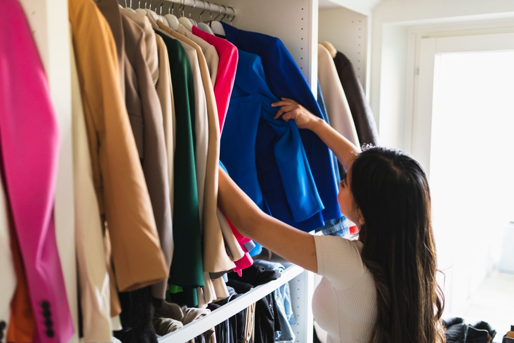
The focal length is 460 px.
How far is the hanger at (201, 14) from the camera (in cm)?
146.3
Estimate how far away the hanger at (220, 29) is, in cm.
155.6
